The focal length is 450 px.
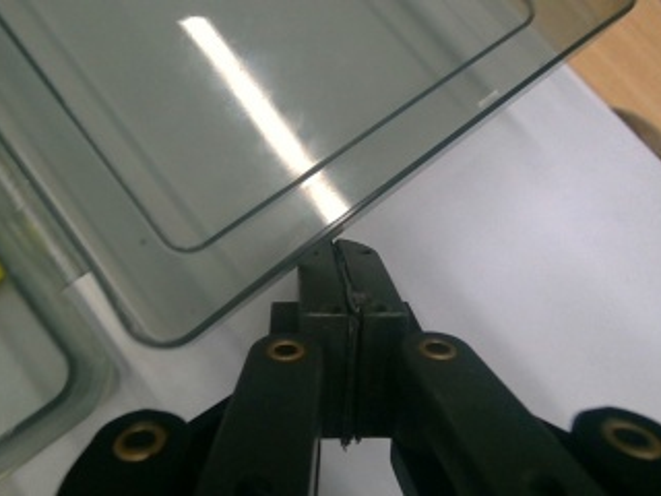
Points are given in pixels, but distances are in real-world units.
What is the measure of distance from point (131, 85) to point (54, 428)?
0.084 m

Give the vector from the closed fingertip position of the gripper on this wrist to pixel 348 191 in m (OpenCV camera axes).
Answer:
(0.005, -0.021, 0.006)

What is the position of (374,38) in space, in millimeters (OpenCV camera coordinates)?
(13, -64, 138)

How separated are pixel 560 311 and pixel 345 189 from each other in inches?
2.69

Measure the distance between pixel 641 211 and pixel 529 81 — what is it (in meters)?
0.053

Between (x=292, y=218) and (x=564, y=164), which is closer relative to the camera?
(x=292, y=218)

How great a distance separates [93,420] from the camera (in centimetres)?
8.8

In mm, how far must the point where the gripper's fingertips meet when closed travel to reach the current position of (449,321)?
34

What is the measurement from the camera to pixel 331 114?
0.126m

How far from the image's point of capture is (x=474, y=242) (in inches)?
5.06

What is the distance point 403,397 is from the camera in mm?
71

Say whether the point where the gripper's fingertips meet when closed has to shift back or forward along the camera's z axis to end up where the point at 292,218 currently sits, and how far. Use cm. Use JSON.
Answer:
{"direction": "back", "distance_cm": 1.9}

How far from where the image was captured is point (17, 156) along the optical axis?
0.096m

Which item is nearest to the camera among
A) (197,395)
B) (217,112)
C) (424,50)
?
(197,395)

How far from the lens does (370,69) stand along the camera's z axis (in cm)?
13.4

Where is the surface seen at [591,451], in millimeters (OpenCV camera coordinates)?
(31, 24, 56)

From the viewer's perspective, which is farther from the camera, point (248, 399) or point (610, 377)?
point (610, 377)

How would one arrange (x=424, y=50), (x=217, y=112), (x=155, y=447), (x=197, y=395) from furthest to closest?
(x=424, y=50) → (x=217, y=112) → (x=197, y=395) → (x=155, y=447)

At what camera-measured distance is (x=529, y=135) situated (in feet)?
0.475

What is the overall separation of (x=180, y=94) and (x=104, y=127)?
0.021 m

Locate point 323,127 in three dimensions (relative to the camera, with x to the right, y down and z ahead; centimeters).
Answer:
(-0.2, -3.3, 12.4)

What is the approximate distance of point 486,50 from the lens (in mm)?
149

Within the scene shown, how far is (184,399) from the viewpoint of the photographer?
8.4 cm

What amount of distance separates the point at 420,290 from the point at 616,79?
0.464 feet

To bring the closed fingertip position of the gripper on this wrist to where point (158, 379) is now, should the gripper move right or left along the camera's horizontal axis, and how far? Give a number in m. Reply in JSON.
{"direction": "left", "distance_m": 0.036}

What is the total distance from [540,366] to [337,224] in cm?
6.9
